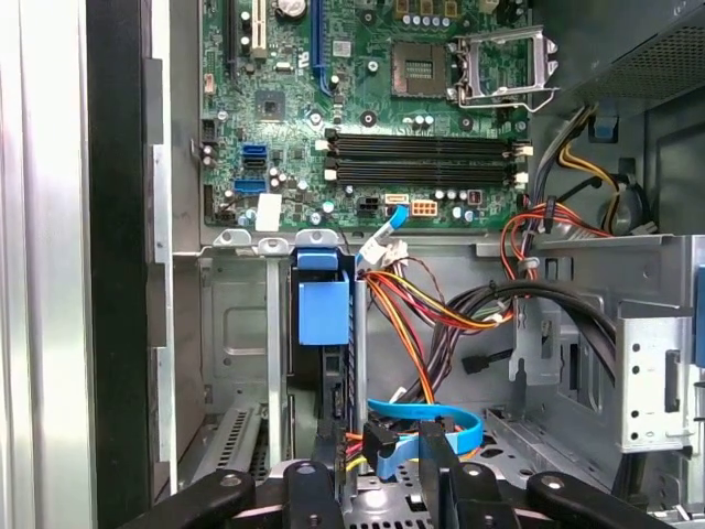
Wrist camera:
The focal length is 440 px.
- Pick the farther one: pixel column 255, row 150 or pixel column 373, row 456. Answer in JSON.
- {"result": "pixel column 255, row 150"}
- How distant is pixel column 255, row 150 from pixel column 218, row 187 in mm? Answer in JSON.
- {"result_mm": 37}
- Distance of pixel column 563, row 435 from the lens in mm? Answer in JSON.
- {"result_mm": 295}
- Quick one: depth of pixel column 218, row 187 in mm? Answer in JSON.
- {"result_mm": 309}
- Need depth of pixel column 497, row 378 from the camera. (in mm) Answer in JSON.
- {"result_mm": 352}
- Need depth of pixel column 26, row 417 from the camera. (in mm) Answer in JSON.
- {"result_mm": 317}
- Can you estimate how far pixel column 26, row 417 is from pixel column 373, row 456 in mm? Answer in JSON.
- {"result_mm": 303}
